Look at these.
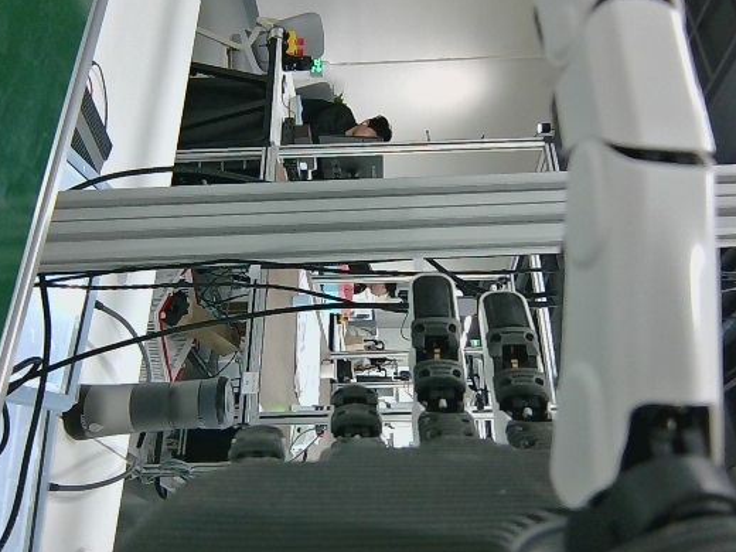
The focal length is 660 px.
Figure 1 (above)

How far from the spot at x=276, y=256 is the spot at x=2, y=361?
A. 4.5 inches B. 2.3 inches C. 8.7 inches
C
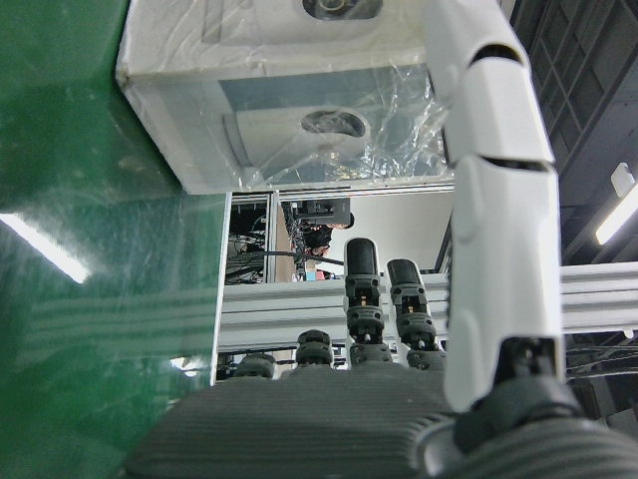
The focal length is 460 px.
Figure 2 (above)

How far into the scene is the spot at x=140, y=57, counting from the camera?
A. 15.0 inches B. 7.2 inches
B
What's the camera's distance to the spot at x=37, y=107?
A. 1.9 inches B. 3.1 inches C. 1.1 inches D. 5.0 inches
D
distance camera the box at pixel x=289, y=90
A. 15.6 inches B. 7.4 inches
B
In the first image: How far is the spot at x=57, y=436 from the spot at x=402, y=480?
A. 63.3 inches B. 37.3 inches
B
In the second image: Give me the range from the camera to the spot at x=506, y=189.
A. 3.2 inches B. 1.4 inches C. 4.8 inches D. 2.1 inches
A
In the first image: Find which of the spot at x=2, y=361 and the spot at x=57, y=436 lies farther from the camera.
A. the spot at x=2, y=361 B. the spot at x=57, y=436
B
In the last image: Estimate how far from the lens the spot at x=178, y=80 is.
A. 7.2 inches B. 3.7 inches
A
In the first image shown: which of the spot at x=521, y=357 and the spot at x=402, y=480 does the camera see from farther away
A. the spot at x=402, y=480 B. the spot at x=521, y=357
B
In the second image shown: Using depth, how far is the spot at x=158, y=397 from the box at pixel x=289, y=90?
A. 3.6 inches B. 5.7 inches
B
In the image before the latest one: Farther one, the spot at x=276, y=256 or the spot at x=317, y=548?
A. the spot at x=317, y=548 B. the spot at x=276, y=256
B
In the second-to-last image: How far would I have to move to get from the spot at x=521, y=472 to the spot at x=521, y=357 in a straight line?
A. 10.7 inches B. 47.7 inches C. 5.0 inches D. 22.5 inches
C
